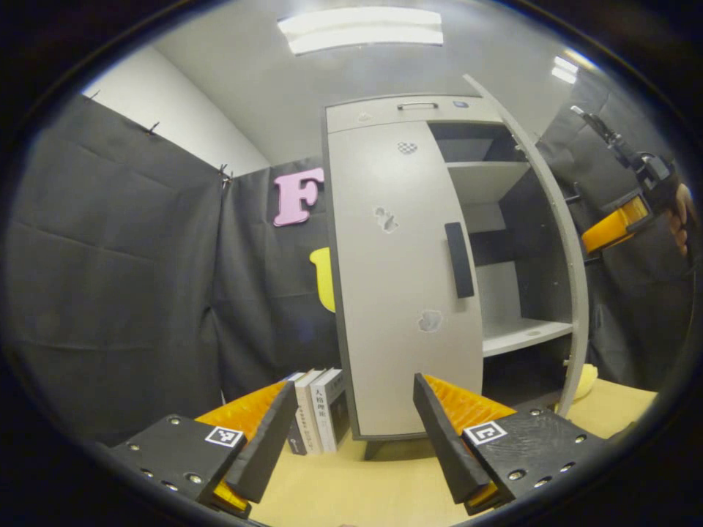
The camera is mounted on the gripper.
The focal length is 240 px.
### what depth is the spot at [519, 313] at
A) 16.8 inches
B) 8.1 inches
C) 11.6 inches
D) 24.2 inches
D

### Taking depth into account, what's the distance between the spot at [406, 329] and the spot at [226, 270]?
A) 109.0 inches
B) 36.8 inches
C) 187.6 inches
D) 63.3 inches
B

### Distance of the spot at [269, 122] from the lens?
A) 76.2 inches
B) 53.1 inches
A

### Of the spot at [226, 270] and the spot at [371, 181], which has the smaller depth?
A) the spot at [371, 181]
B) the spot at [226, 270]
A

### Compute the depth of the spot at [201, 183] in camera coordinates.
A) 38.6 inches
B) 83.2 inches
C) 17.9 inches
A

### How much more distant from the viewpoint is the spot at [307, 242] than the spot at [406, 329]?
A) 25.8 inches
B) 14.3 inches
A

